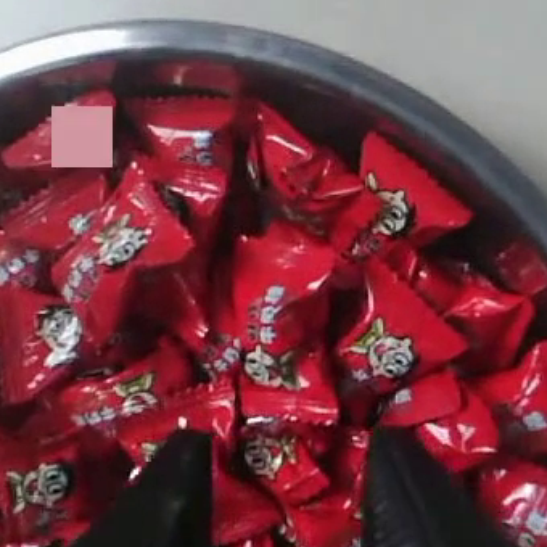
Would a move to the left bring the gripper in line with the red candy @ (541, 507)?
[a] Yes
[b] No
Answer: [b] No
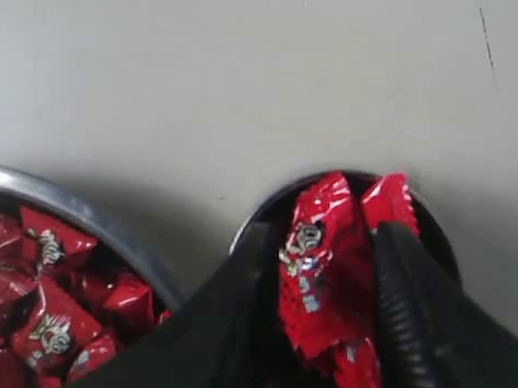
Would a move to the left bring the gripper in line with the red candy @ (60, 327)?
[a] Yes
[b] No
Answer: [a] Yes
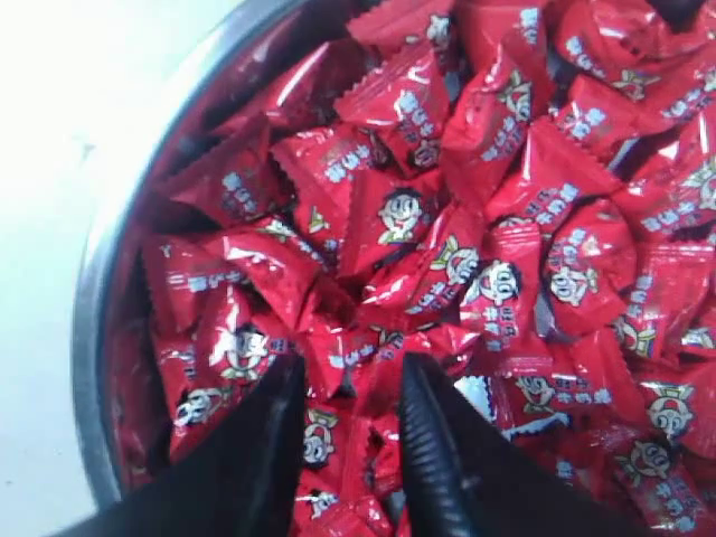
Would a move to the left bring the gripper in line with the red candy @ (590, 263)?
[a] No
[b] Yes
Answer: [a] No
